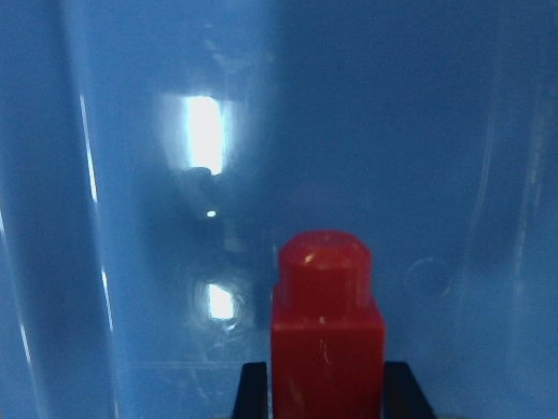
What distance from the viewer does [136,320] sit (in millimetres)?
171

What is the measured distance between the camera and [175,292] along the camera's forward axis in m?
0.168

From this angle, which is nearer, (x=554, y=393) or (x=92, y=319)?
(x=92, y=319)

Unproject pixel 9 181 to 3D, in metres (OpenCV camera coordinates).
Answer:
(-0.069, -0.007, 0.129)

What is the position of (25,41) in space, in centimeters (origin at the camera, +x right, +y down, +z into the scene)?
(-6.4, -4.2, 12.6)

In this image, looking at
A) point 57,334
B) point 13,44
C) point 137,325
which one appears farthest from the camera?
point 137,325

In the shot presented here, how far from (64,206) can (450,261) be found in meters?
0.123

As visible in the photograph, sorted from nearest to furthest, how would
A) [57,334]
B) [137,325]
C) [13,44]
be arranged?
[13,44] → [57,334] → [137,325]

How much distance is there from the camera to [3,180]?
12.8 centimetres

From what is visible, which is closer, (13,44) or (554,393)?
(13,44)

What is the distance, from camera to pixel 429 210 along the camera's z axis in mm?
160

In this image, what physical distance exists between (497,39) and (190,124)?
9.2 centimetres

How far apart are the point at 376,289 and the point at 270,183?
5.2 centimetres

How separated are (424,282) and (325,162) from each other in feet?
0.181

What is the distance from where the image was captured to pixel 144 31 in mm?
139

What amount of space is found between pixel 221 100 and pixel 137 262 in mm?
60

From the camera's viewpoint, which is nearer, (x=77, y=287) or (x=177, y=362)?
(x=77, y=287)

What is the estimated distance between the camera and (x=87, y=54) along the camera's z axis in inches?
5.54

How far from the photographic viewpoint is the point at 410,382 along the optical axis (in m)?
0.136

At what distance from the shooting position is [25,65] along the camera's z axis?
0.127 meters

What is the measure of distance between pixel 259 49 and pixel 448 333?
117 mm

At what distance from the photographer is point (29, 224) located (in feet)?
0.447

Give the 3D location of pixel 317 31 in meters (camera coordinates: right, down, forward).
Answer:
(0.011, -0.050, 0.141)
